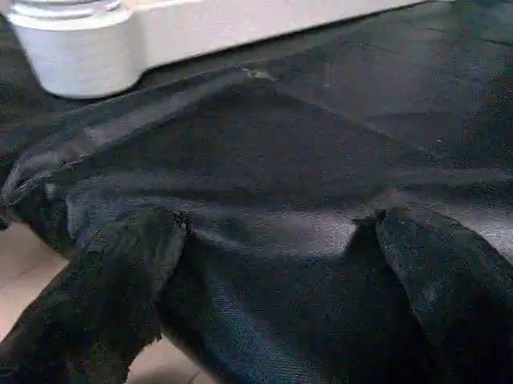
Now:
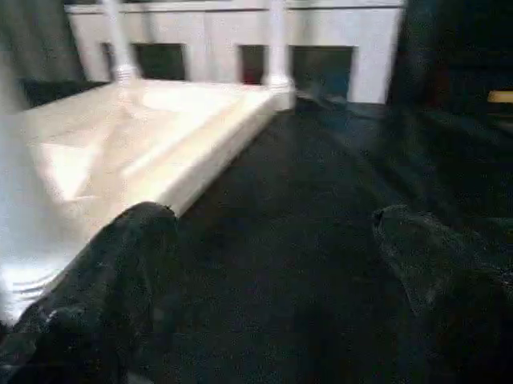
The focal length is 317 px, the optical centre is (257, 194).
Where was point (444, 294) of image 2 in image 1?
on the gripper
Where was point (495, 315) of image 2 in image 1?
on the gripper
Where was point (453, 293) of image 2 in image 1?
on the gripper
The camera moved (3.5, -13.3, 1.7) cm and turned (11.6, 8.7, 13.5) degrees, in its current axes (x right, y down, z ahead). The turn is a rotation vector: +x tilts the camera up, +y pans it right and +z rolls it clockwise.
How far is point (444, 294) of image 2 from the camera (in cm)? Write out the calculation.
In image 1: it moves with the camera, so can't triangulate
Depth by eye ≈ 7.2 cm
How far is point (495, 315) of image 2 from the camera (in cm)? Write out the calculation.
In image 1: it moves with the camera, so can't triangulate
Depth by eye ≈ 6.1 cm
